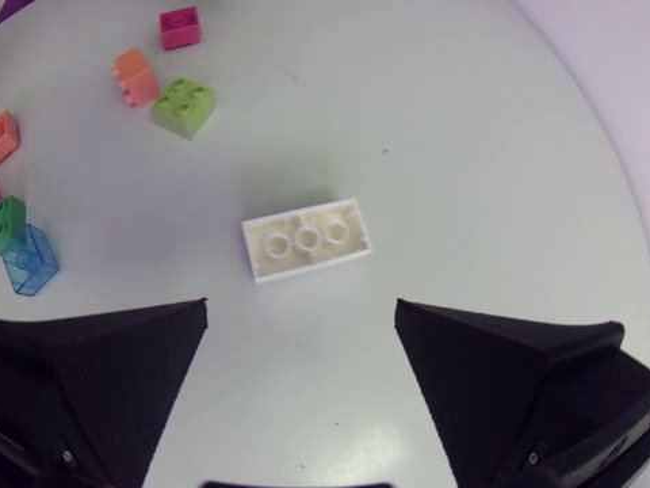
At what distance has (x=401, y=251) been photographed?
19.6cm

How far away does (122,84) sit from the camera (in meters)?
0.147

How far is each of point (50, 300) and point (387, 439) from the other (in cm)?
23.0

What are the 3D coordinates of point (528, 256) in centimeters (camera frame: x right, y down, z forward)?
(17.7, 1.3, 22.6)

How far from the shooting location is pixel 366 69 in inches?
8.97

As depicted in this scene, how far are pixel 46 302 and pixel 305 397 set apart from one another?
17.2 cm

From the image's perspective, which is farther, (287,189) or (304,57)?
(304,57)

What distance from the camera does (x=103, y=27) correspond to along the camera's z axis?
0.181 meters

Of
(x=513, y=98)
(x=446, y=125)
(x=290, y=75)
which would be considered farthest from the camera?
(x=513, y=98)

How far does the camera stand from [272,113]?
197 millimetres

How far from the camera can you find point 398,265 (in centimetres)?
19.3

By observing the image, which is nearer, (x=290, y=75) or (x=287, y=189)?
(x=287, y=189)

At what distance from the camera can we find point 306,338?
0.555 ft

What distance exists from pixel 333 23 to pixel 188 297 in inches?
10.36

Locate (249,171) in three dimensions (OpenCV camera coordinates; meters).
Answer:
(-0.046, -0.045, 0.184)

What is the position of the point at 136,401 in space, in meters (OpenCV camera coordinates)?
(-0.049, 0.043, 0.062)

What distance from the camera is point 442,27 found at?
0.281 meters

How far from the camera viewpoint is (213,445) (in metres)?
0.141

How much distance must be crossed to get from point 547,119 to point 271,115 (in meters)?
0.341

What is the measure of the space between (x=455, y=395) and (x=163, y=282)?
0.153 metres

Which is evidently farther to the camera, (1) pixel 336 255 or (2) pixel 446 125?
(2) pixel 446 125

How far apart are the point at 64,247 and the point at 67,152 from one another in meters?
0.071

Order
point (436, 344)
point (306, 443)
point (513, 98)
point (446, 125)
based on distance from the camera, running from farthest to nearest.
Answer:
point (513, 98) > point (446, 125) > point (306, 443) > point (436, 344)
